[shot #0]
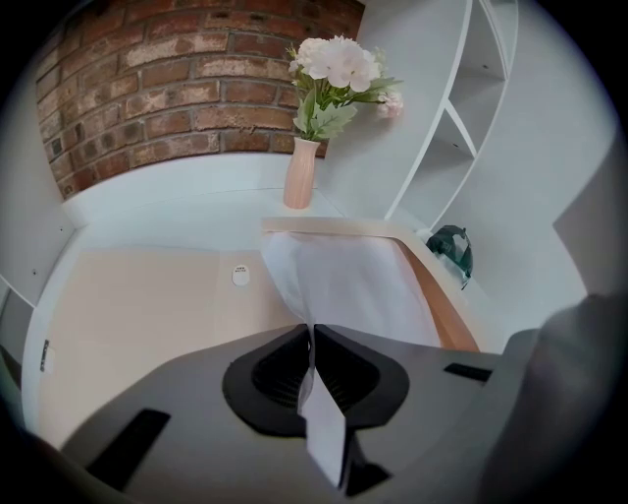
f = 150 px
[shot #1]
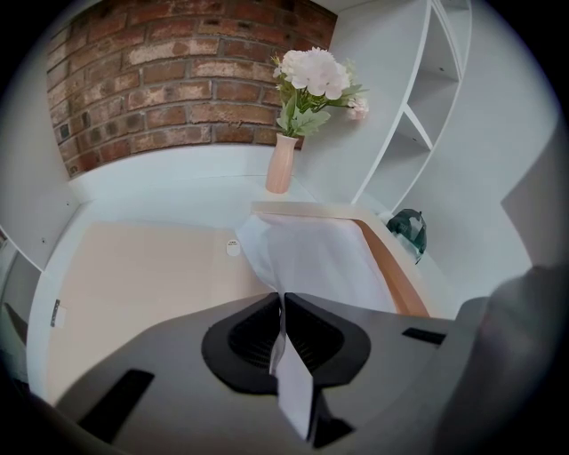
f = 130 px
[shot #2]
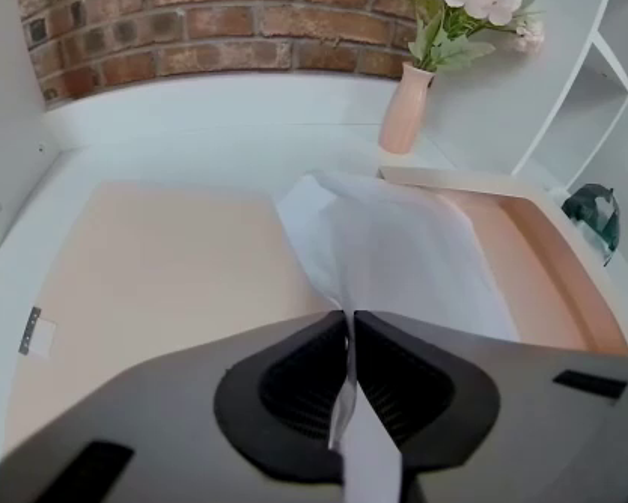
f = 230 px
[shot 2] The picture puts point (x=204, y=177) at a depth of 25.9 cm.
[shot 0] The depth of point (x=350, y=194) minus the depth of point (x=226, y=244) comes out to 8.9 cm.
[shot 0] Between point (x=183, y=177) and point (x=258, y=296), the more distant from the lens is point (x=183, y=177).
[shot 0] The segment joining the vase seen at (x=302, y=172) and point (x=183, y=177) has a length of 24.7 cm.
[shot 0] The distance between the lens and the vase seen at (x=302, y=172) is 24.9 cm.
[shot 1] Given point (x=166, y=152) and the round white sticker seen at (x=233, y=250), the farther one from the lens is point (x=166, y=152).
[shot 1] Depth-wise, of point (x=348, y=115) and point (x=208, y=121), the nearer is point (x=348, y=115).
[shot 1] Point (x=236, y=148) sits 29.7 cm from the camera.
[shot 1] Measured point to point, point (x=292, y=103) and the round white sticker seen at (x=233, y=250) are 24.8 cm apart.
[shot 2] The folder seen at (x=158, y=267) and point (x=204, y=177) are 12.3 cm apart.
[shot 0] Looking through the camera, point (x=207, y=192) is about 27.2 cm away.
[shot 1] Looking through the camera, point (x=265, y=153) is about 33.2 cm away.
